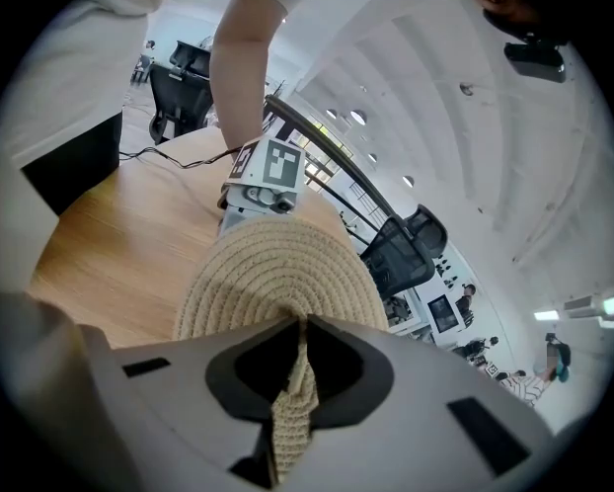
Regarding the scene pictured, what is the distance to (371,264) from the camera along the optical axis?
38.56 inches

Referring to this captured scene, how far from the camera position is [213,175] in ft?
1.090

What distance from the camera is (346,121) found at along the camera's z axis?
17.004 ft

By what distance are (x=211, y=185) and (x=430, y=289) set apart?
1549 millimetres

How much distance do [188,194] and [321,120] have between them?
802.5cm

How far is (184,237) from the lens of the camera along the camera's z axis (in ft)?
0.642

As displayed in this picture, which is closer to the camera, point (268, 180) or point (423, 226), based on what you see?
point (268, 180)

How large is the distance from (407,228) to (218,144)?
101.7 cm

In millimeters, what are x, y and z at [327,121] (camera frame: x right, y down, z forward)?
(975, -5785, 5671)

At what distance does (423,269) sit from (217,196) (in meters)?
0.918

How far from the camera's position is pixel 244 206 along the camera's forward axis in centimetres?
17.7

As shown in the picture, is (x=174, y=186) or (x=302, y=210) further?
(x=302, y=210)

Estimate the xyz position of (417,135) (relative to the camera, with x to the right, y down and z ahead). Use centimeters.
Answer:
(358.6, -353.4, 351.6)

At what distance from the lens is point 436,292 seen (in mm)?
973

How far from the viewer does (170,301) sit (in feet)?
0.444

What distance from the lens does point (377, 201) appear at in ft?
3.666

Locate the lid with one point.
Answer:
(275,276)

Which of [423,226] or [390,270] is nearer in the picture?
[423,226]
